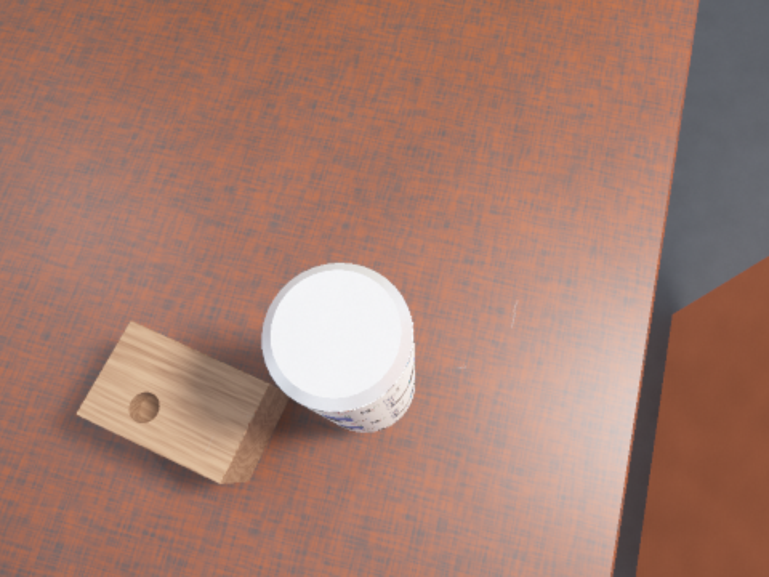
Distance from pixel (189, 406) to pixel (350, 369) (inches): 5 inches
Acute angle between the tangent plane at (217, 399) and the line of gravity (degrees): 90°
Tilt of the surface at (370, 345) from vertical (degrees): 90°
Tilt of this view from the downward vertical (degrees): 17°
